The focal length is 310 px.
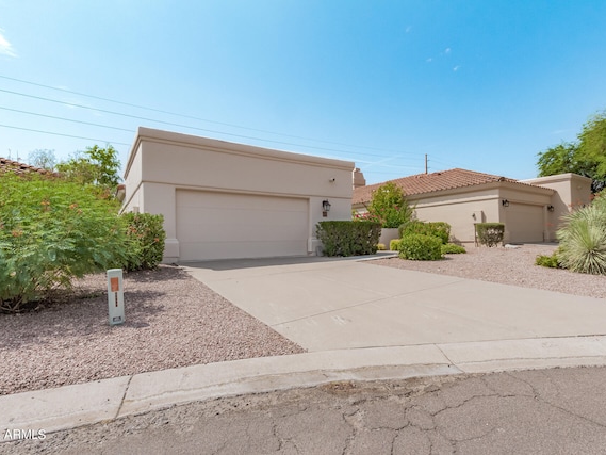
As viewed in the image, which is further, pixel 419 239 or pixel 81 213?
pixel 419 239

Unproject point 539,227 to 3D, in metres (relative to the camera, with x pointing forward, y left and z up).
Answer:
(19.40, -15.00, 0.00)

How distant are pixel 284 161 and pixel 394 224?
886cm

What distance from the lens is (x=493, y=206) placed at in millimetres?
16451

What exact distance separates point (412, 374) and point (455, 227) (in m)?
16.9

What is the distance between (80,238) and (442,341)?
551 cm

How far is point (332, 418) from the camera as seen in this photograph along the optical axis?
240 centimetres

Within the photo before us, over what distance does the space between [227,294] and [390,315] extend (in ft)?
10.2

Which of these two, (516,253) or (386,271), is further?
(516,253)

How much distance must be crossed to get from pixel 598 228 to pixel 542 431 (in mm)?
8725

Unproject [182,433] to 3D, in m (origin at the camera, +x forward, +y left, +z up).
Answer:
(2.26, 0.85, -1.46)

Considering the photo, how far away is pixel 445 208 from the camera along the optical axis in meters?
18.5

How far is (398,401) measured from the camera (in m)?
2.61

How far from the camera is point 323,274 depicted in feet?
27.5

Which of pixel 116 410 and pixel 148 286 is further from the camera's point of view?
pixel 148 286

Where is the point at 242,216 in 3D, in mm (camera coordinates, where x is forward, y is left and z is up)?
(11627, 2227, 394)

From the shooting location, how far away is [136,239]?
7825mm

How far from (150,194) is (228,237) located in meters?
2.88

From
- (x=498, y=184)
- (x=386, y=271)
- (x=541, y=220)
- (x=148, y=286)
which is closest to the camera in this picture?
(x=148, y=286)

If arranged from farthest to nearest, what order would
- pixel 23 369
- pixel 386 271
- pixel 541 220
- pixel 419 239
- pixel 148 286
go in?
pixel 541 220
pixel 419 239
pixel 386 271
pixel 148 286
pixel 23 369

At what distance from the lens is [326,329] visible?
4.21 meters

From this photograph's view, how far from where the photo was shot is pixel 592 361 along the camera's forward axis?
10.7ft

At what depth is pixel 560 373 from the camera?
303 cm
